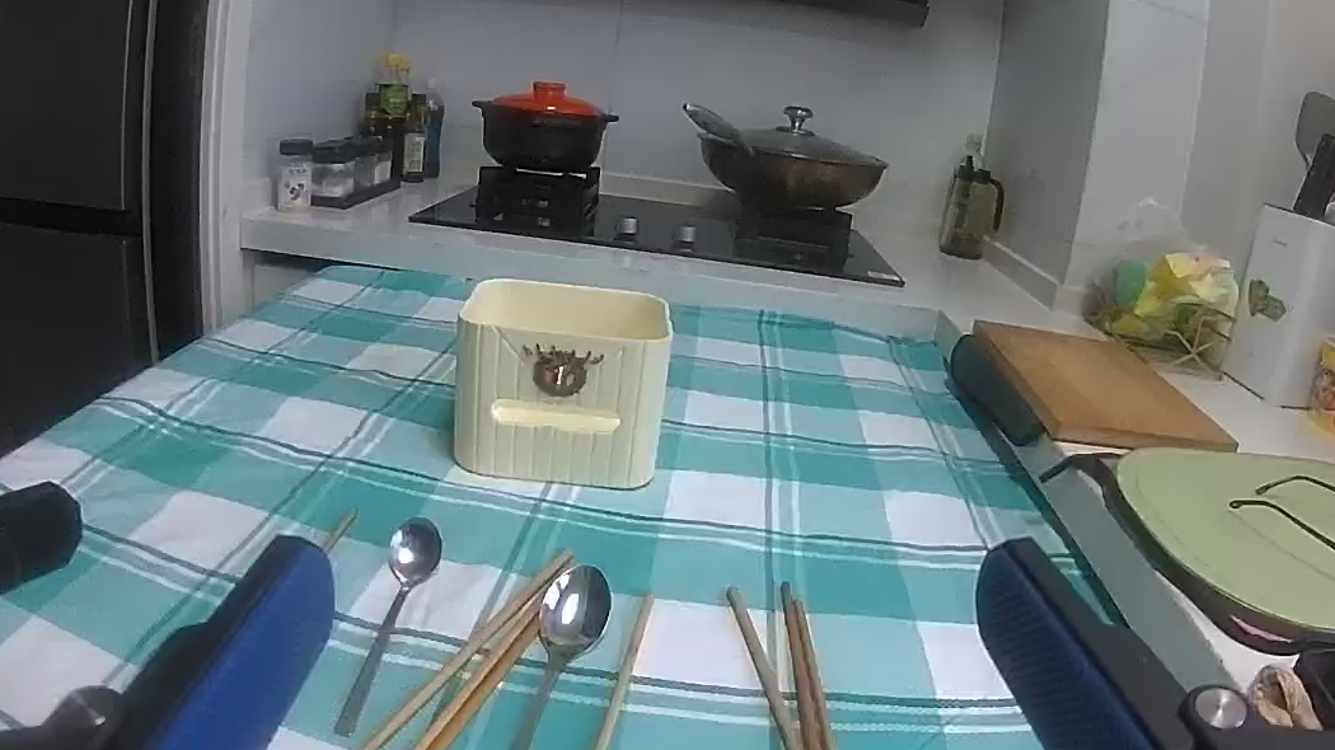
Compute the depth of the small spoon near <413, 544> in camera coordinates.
~46.0 cm.
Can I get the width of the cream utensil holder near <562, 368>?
~15.4 cm.
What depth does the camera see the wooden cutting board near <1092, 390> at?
~68.5 cm.
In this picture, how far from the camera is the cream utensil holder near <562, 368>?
~55.9 cm.
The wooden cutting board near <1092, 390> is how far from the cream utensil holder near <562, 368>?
~51.9 cm.
